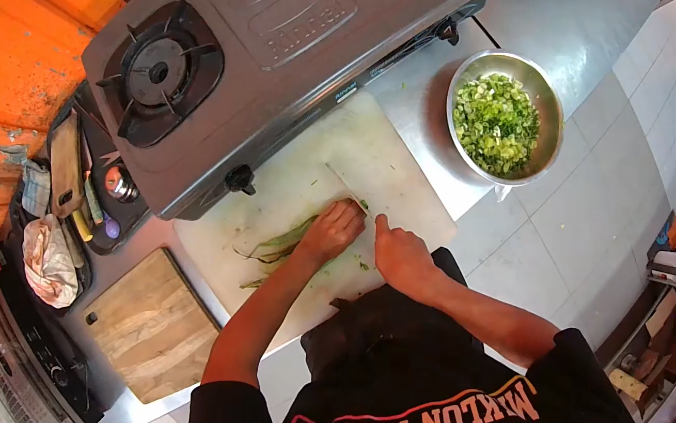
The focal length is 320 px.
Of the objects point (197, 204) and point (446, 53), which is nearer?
point (197, 204)

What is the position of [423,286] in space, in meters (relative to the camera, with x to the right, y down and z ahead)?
(0.111, 0.101, 0.402)

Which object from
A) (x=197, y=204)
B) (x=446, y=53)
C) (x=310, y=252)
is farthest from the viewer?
(x=446, y=53)

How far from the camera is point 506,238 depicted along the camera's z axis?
1.393 meters

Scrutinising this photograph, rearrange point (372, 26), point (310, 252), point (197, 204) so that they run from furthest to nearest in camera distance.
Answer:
point (310, 252) → point (197, 204) → point (372, 26)

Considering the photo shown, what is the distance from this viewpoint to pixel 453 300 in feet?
1.250

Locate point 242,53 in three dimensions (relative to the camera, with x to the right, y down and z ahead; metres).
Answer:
(-0.145, -0.228, 0.410)

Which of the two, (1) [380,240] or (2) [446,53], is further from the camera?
(2) [446,53]

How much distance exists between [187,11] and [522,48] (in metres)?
0.717

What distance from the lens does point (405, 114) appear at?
0.574 metres

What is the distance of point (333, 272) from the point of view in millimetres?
586

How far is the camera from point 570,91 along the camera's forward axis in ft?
1.931

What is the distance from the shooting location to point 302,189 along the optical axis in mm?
571

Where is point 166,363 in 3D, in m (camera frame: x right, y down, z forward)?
(-0.413, 0.368, 0.616)

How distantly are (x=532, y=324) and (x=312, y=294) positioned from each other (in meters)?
0.392

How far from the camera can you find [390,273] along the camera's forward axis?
42.9 cm

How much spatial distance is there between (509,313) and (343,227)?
0.284 m

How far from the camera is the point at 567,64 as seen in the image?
1.919 feet

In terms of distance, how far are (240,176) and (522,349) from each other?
1.599 ft

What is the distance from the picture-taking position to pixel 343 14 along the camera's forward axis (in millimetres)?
405

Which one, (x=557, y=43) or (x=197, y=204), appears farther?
(x=557, y=43)

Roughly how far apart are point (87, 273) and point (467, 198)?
0.908 m

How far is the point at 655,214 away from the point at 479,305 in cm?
228.5
